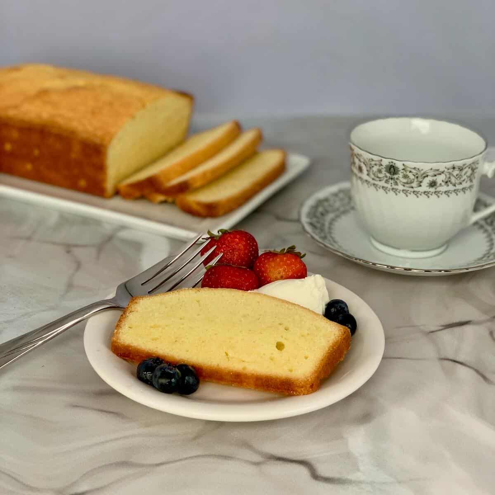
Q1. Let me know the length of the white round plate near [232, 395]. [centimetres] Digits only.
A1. 14.3

